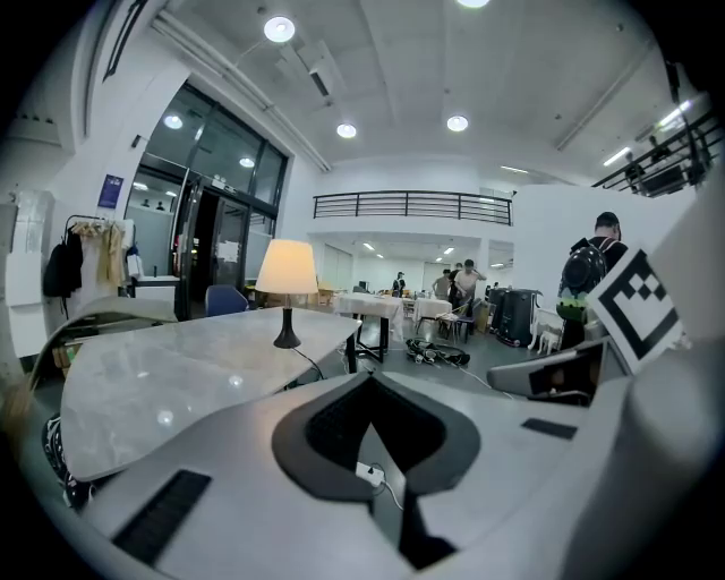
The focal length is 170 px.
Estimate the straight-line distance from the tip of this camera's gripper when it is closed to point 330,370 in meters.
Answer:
1.77

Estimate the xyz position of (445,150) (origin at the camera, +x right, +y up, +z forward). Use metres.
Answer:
(2.264, 3.954, 3.810)

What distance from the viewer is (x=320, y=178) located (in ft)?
17.18

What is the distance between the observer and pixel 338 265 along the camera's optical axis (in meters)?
6.33

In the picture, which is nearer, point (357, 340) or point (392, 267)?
point (357, 340)

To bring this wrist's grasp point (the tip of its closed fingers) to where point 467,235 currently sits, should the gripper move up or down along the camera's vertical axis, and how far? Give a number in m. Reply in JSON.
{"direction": "up", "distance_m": 1.483}

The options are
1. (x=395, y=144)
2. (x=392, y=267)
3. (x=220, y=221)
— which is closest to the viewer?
(x=220, y=221)

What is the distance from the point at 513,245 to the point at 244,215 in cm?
683.0

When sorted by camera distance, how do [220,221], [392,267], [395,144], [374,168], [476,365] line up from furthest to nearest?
[392,267] > [374,168] > [395,144] > [220,221] > [476,365]

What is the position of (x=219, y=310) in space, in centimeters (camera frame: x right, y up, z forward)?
(-127.7, -18.7, 122.9)

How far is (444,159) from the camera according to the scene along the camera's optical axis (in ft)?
13.52

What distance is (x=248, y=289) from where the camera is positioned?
141.84 inches

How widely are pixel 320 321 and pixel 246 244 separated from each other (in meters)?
3.87

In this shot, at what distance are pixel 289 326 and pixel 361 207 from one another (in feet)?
16.32

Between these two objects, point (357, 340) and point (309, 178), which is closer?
point (357, 340)

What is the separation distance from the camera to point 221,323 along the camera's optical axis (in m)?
0.65

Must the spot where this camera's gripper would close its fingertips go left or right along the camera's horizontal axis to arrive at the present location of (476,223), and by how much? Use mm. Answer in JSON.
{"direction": "right", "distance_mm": 2923}

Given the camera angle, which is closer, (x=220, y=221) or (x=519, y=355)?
(x=519, y=355)

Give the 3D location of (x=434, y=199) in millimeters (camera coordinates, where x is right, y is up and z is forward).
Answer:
(1912, 2499, 4284)

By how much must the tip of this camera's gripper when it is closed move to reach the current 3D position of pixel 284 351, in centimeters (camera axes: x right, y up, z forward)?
(-27.1, -15.0, 40.3)

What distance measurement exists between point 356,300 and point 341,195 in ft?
14.50

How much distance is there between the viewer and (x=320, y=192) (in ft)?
17.11

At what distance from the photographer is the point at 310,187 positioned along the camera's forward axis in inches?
195.96

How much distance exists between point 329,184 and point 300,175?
3.325ft

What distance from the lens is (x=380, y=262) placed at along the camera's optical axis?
6.64m

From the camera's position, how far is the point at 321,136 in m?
3.86

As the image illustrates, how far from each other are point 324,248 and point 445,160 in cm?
484.0
